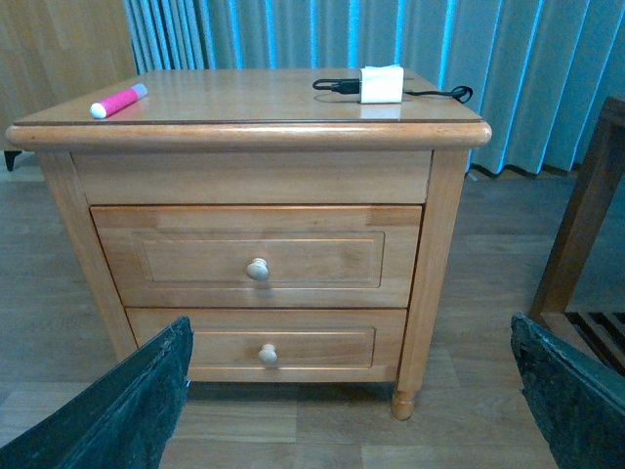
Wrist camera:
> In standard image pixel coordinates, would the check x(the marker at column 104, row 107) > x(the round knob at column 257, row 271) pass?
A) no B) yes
A) no
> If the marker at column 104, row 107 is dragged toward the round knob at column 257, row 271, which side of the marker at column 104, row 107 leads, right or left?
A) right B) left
A) right
